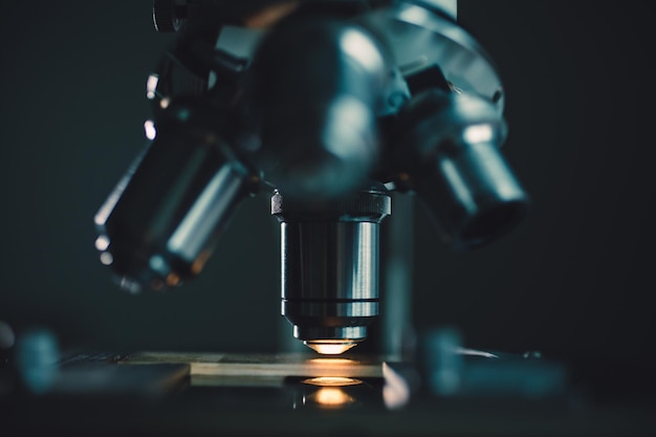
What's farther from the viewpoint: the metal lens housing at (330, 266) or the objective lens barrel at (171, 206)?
The metal lens housing.

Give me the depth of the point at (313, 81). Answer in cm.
Approximately 18.2 centimetres.

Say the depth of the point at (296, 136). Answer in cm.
Approximately 17.8 centimetres.

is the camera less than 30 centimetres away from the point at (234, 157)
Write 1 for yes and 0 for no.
1

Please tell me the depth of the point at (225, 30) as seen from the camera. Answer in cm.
Approximately 19.7 centimetres.

